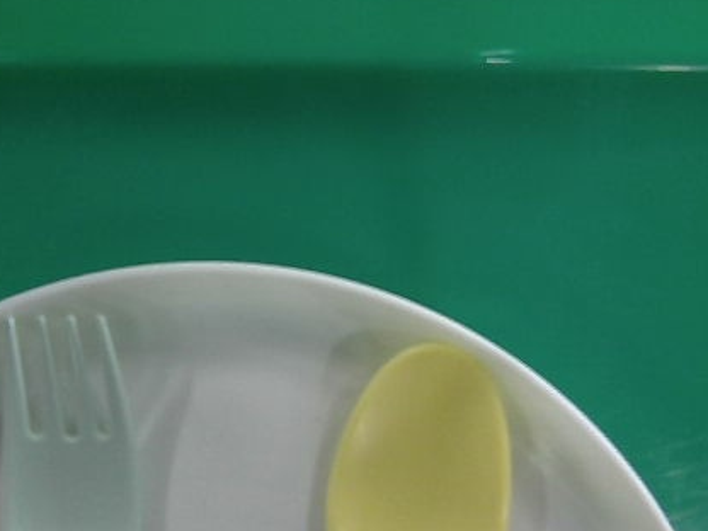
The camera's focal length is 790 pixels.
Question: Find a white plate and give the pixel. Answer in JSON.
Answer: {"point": [227, 388]}

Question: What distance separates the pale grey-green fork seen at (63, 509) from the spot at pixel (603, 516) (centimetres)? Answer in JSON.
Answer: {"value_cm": 10.4}

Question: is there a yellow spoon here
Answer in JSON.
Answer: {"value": true}

